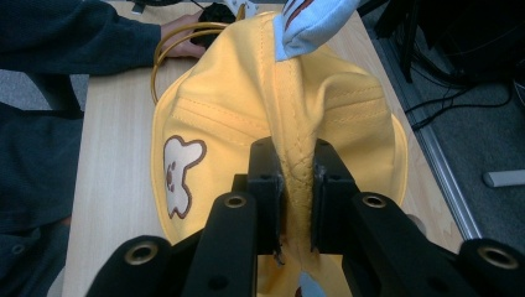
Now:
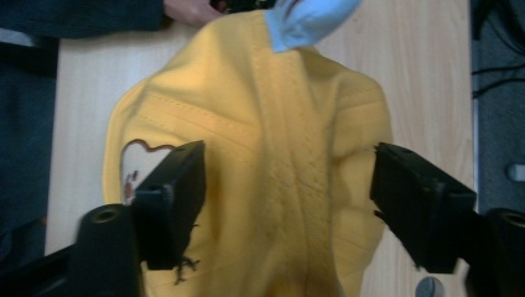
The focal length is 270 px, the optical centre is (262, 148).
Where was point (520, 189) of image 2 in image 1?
[505, 195]
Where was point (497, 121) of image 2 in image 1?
[455, 140]
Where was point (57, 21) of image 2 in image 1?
[90, 62]
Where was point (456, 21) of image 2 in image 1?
[363, 40]
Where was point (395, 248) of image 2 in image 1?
hidden
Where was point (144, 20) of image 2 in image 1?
[147, 57]
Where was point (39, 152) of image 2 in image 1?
[67, 160]
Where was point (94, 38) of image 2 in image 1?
[112, 76]
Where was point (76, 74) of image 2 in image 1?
[99, 99]
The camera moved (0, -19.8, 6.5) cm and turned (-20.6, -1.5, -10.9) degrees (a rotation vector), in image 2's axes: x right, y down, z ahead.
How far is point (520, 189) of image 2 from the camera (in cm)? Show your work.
Same point in image 1: (505, 195)
Lens distortion: small
With the camera's turn undone = (505, 195) rotated by (20.6, 1.5, 10.9) degrees = (507, 144)
Parallax in y = 144 - 189 = -45 px
Pixels from centre = 144 - 148 = -4 px
Depth = (focal length * move down - pixels from centre * move ahead) / parallax = (270 * (-19.8) - (-4) * 6.5) / (-45) = (-5346 - (-26)) / (-45) = -5320 / (-45) = 118.2 cm
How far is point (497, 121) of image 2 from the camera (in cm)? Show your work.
Same point in image 1: (455, 140)
Lens distortion: small
With the camera's turn undone = (455, 140) rotated by (20.6, 1.5, 10.9) degrees = (484, 79)
Parallax in y = 79 - 121 = -42 px
Pixels from centre = 79 - 148 = -69 px
Depth = (focal length * move down - pixels from centre * move ahead) / parallax = (270 * (-19.8) - (-69) * 6.5) / (-42) = (-5346 - (-448.5)) / (-42) = -4897.5 / (-42) = 116.6 cm
